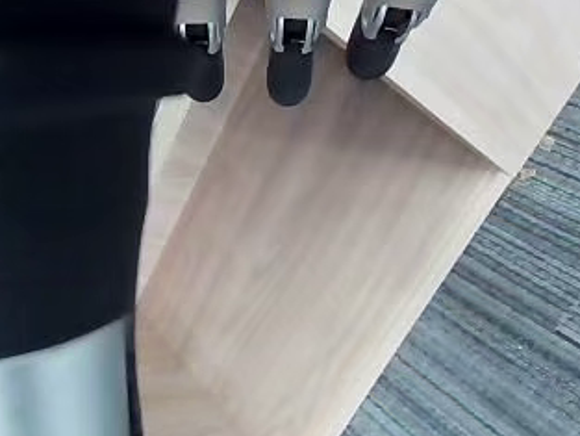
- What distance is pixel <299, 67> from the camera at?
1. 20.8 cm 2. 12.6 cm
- 1
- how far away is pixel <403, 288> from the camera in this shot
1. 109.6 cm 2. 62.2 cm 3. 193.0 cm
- 2
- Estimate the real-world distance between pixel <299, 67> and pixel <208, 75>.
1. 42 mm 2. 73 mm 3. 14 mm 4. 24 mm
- 2
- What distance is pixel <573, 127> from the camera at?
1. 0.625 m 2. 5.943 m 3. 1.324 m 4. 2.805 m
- 1
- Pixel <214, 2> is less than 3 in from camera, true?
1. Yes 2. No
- 2
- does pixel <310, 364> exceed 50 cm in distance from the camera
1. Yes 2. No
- 1
